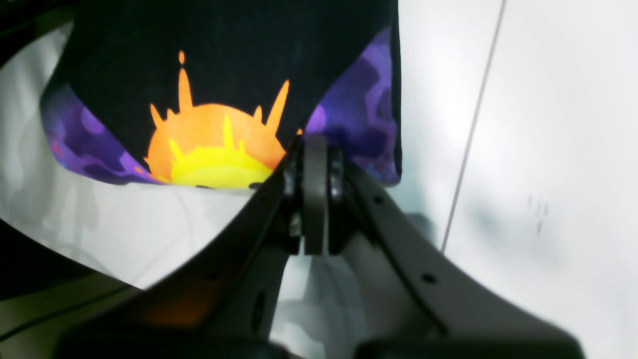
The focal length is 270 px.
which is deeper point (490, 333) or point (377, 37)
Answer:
point (377, 37)
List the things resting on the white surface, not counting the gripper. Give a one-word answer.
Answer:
Cloth
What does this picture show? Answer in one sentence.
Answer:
A dark gripper is held over a white surface, close to a black and purple cloth with an orange and yellow sun-like design.
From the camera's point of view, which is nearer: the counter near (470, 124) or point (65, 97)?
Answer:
the counter near (470, 124)
